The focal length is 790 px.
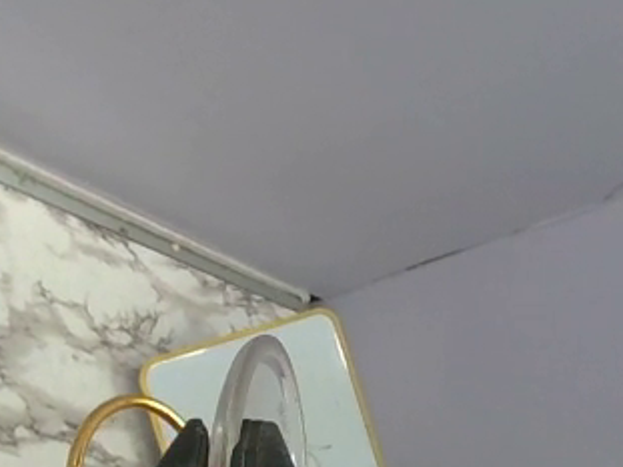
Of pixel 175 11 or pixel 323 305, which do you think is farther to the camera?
pixel 323 305

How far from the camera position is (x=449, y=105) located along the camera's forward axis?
72.1cm

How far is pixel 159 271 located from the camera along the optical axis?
0.799 meters

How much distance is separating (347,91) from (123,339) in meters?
0.299

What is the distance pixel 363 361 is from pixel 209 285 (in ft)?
0.926

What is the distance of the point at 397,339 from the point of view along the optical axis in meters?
1.030

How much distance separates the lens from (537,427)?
35.32 inches

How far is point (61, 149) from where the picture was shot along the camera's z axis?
69.7 centimetres

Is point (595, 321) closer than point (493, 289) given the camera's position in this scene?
Yes

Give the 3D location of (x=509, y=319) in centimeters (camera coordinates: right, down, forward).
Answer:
(23.9, 10.5, 95.6)

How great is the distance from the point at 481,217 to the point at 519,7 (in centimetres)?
35.3

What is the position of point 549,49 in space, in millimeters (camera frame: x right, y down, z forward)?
(192, -146, 670)

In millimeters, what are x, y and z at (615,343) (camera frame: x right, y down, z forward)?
(337, 123, 880)

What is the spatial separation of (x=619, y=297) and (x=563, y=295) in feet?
0.205

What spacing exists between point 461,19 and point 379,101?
10.8 cm

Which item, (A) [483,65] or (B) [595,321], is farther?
(B) [595,321]

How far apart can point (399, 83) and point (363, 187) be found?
0.569 ft

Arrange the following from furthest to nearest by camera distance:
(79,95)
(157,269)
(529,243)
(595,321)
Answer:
(529,243)
(595,321)
(157,269)
(79,95)

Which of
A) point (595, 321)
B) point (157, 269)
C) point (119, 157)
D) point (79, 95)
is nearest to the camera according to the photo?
point (79, 95)

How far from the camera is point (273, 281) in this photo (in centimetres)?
100.9

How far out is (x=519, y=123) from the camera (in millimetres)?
765

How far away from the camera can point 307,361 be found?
0.755 m

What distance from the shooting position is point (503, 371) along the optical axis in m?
0.941
